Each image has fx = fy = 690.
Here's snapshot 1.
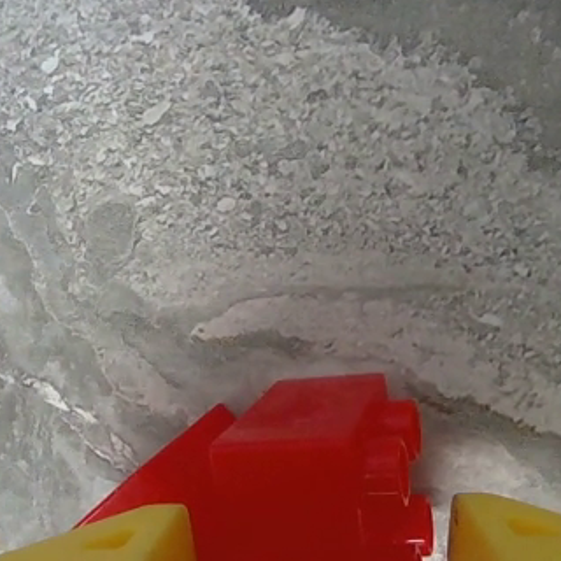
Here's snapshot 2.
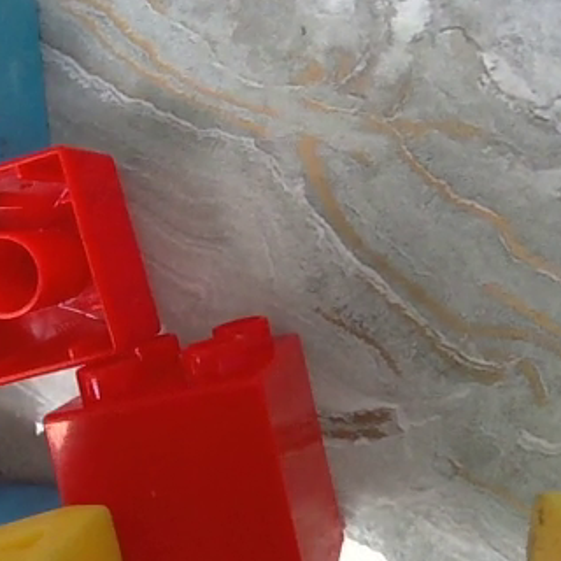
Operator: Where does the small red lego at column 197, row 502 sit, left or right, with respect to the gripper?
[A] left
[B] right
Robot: [A] left
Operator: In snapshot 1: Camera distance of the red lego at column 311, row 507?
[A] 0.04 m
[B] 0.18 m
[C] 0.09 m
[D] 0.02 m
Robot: [C] 0.09 m
